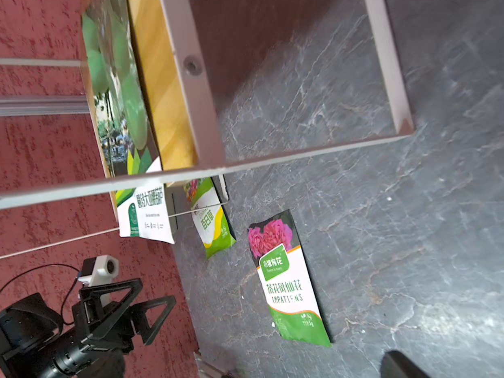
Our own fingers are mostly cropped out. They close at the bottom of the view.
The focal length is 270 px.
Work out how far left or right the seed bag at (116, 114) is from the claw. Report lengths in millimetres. Left by 98 mm.
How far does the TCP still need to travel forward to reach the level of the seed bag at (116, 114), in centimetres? About 14.6 cm.
